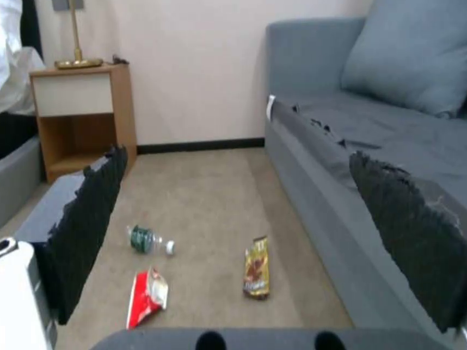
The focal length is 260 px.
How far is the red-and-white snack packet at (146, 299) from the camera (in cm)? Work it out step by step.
Physical size ≈ 10.0 cm
Endpoints: (130, 297), (166, 302)
Size in pixels = √((166 - 130)² + (302 - 297)²) = 36 px
Distance = focal length × physical size / size in pixels = 260 × 10.0 / 36 = 72.2 cm
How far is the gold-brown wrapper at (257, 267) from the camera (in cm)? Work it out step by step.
Physical size ≈ 7.0 cm
Endpoints: (245, 267), (268, 267)
Size in pixels = 268 - 245 = 23 px
Distance = focal length × physical size / size in pixels = 260 × 7.0 / 23 = 79.1 cm
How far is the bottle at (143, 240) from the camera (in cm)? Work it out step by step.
Physical size ≈ 16.0 cm
Endpoints: (128, 236), (173, 248)
Size in pixels = √((173 - 128)² + (248 - 236)²) = 47 px
Distance = focal length × physical size / size in pixels = 260 × 16.0 / 47 = 88.5 cm
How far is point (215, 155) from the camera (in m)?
1.608
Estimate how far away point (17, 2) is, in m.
1.362
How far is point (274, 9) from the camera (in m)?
1.524
